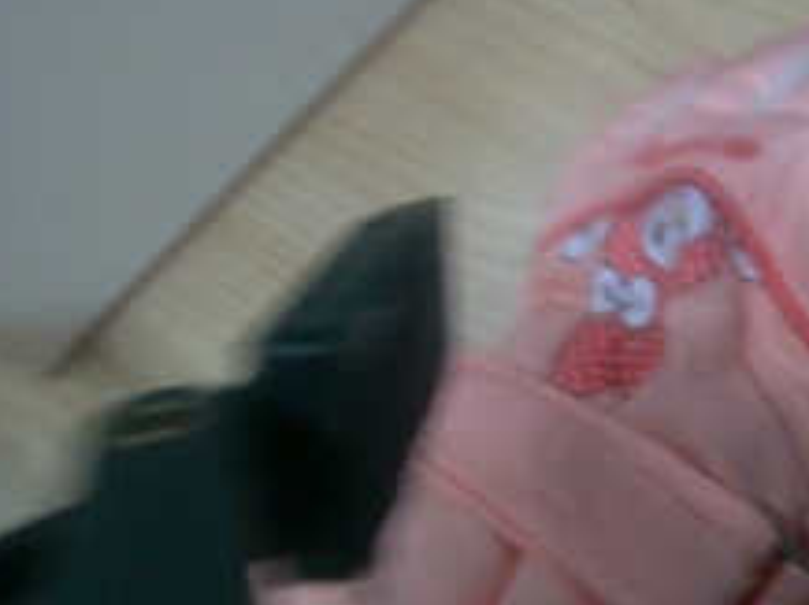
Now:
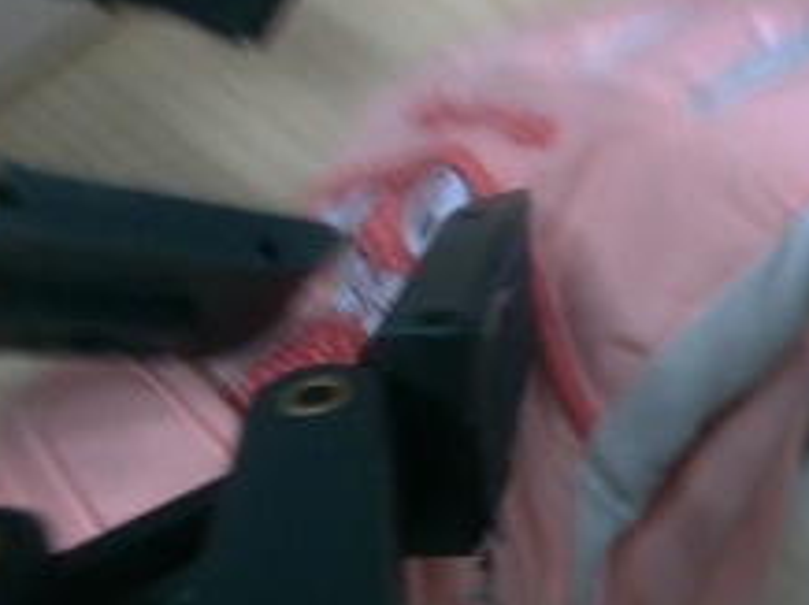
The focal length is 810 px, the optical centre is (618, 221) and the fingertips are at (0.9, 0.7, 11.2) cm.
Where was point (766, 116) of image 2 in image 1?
out of view
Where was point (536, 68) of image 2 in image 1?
[722, 106]
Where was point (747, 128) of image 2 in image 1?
out of view
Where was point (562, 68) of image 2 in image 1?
[744, 104]
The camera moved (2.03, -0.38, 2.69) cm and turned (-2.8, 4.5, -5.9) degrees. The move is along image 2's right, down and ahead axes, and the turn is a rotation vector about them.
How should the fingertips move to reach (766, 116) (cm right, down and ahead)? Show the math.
Match in image 1: out of view, so can't triangulate
Depth ≈ 10.1 cm
Right of the camera = (x − centre x) × depth ÷ focal length = (766 − 618) × 10.1 ÷ 810 = 1.8 cm
Down from the camera = (y − centre y) × depth ÷ focal length = (116 − 221) × 10.1 ÷ 810 = -1.3 cm
From the fingertips = (right, down, depth) − fingertips = (1.8, -1.3, 10.1) − (0.9, 0.7, 11.2) = (0.9, -2.0, -1.1) cm
Would the fingertips close on that exact spot? no
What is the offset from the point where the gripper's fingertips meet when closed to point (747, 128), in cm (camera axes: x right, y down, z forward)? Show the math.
Match in image 1: out of view, so can't triangulate
Depth ≈ 10.0 cm
Right of the camera = (x − centre x) × depth ÷ focal length = (747 − 618) × 10.0 ÷ 810 = 1.6 cm
Down from the camera = (y − centre y) × depth ÷ focal length = (128 − 221) × 10.0 ÷ 810 = -1.1 cm
From the fingertips = (right, down, depth) − fingertips = (1.6, -1.1, 10.0) − (0.9, 0.7, 11.2) = (0.7, -1.8, -1.2) cm
Would the fingertips close on that exact spot? no
